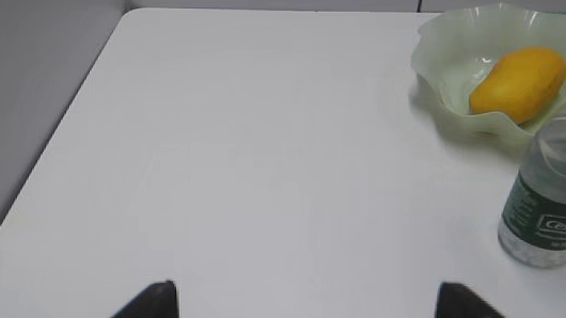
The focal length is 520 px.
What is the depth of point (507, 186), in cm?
47.2
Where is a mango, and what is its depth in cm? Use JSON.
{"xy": [523, 83], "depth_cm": 49.9}
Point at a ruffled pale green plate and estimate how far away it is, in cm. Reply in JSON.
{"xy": [461, 43], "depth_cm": 59.1}
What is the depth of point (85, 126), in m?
0.537
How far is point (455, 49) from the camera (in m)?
0.588
